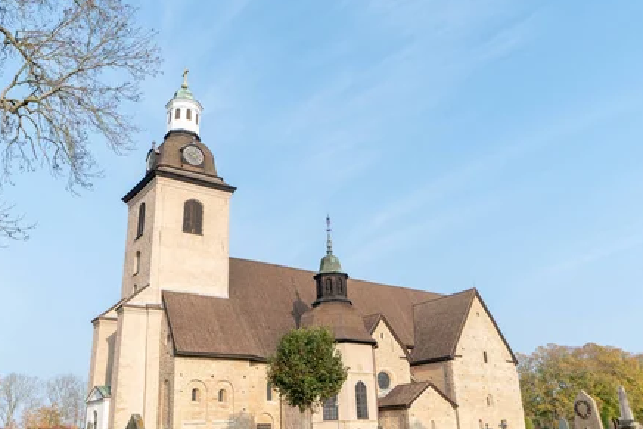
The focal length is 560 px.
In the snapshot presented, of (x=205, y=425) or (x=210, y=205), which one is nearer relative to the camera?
(x=205, y=425)

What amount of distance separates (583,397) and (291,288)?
27.8 m

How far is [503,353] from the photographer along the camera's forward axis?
3905 centimetres

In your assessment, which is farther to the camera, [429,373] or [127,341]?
[429,373]

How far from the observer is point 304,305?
37.1 m

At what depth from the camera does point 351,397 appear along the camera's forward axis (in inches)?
1179

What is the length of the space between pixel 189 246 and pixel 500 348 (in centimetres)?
2215

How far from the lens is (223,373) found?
2963 centimetres

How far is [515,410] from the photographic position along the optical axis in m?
37.8

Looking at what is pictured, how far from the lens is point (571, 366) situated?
166 ft

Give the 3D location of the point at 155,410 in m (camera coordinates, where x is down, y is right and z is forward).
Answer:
(10.10, -8.56, 28.81)

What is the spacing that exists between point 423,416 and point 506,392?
893 cm

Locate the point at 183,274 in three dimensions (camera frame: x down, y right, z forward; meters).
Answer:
(3.57, -8.14, 32.90)

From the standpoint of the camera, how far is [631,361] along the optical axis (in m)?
57.5

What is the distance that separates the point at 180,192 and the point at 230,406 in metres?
13.0

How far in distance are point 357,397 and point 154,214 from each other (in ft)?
51.3

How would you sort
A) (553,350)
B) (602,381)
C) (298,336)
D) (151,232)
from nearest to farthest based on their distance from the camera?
(298,336) → (151,232) → (602,381) → (553,350)

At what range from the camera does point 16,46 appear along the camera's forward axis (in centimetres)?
930

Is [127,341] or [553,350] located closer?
[127,341]

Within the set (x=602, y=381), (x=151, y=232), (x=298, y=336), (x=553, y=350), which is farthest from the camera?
(x=553, y=350)

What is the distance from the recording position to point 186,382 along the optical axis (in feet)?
93.1

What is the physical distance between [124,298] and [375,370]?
614 inches

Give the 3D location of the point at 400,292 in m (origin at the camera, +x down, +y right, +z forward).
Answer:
(6.08, 6.10, 43.90)
